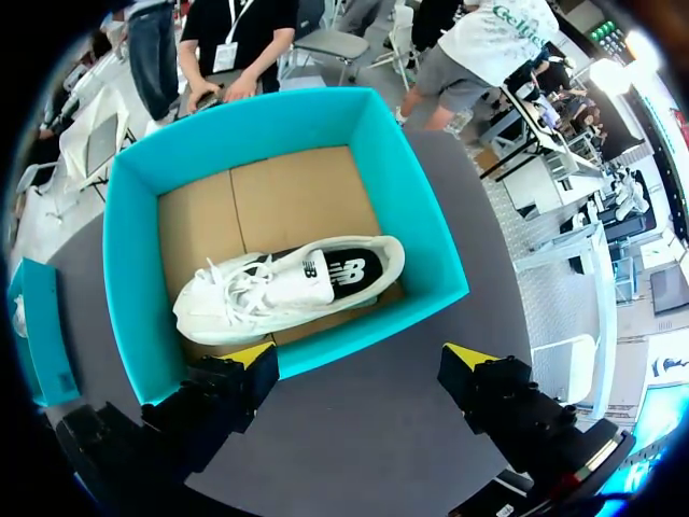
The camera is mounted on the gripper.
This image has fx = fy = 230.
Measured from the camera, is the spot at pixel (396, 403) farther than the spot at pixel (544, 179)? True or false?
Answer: False.
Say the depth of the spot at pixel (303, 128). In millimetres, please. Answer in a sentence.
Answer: The camera is separated from the spot at pixel (303, 128) by 287 mm.
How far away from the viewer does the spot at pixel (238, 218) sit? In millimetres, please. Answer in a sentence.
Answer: The camera sees the spot at pixel (238, 218) at a depth of 296 mm.
